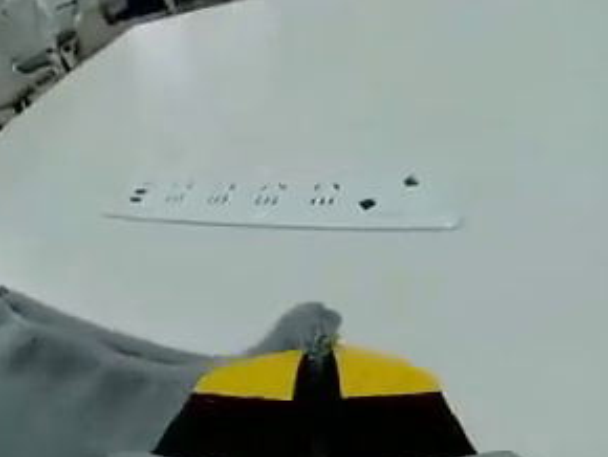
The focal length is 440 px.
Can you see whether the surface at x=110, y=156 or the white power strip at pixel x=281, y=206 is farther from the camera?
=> The surface at x=110, y=156 is farther.
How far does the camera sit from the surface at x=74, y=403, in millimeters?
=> Depth: 216 mm.
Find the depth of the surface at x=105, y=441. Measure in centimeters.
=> I'd say 19.0 cm.
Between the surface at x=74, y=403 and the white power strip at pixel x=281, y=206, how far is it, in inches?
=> 7.5 in or so.
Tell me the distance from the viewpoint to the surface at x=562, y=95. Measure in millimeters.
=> I'd estimate 307 mm.
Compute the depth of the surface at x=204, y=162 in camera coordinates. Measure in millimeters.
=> Depth: 377 mm.
